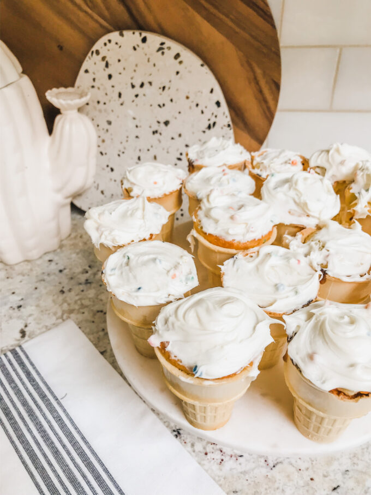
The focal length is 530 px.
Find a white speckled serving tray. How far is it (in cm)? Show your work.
Location: (147, 106)
Edges: (86, 209), (179, 45)
Span in the image = sqrt((179 - 86)^2 + (209 - 45)^2) = 189 px
Real span ≈ 21.3 cm
Distance = focal length * real span / span in the image = 530 * 21.3 / 189 = 59.7 cm
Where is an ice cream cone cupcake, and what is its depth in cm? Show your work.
Location: (210, 351)
Edges: (197, 427), (221, 287)
Span in the image = sqrt((221 - 197)^2 + (427 - 287)^2) = 142 px
Real span ≈ 9.7 cm
Distance = focal length * real span / span in the image = 530 * 9.7 / 142 = 36.2 cm
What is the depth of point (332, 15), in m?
0.52
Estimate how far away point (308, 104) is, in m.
0.57
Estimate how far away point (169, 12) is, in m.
0.55
